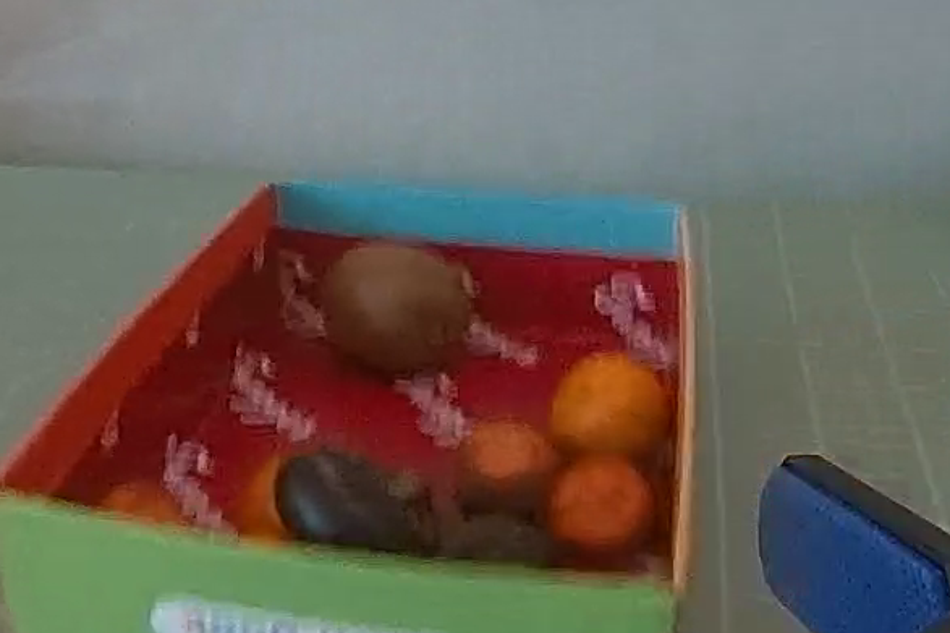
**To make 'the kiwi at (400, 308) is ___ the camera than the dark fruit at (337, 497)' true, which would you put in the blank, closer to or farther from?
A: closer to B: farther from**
B

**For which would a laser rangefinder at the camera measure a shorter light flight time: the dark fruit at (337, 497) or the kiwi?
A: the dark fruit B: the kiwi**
A

